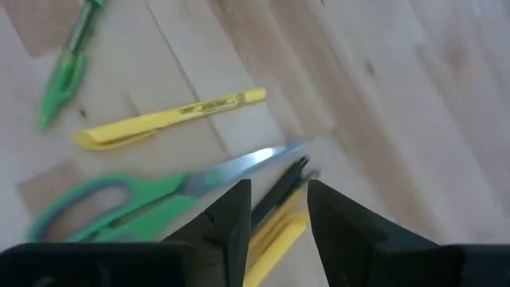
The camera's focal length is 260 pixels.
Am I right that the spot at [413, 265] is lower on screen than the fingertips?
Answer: Yes.
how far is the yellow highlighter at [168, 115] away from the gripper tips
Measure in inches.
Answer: It measures 4.4 in.
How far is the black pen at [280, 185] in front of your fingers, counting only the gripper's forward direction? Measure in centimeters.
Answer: The black pen at [280, 185]: 7.8 cm.
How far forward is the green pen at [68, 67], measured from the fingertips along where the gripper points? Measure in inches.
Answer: About 3.5 in along the axis.
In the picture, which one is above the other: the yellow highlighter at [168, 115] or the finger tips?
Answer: The yellow highlighter at [168, 115] appears above the finger tips in the picture.
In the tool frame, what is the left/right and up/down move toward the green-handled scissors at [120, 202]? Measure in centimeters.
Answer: The gripper should go 10.3 cm to the left and 4.3 cm down.
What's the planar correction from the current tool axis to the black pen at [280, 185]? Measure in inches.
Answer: In the gripper's own frame, pointing the fingers straight at the black pen at [280, 185] calls for a shift of 0.3 in to the right and 1.6 in down.
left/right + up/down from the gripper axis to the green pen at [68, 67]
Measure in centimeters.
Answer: The alignment correction needed for the green pen at [68, 67] in gripper coordinates is 13.9 cm to the left and 4.4 cm up.
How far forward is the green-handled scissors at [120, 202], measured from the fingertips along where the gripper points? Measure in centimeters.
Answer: Approx. 5.5 cm.
